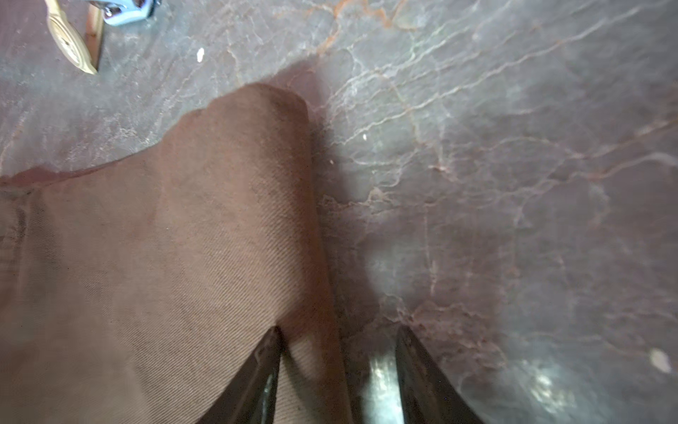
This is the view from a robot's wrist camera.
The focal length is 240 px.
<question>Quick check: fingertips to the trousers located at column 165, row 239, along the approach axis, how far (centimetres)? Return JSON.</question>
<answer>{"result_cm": 5.4}</answer>
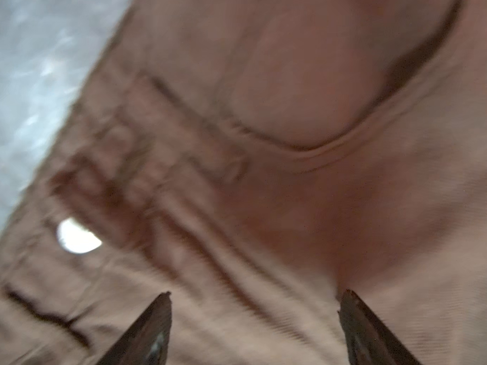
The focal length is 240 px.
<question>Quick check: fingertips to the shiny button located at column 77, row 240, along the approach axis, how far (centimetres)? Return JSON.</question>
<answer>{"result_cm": 3.0}</answer>
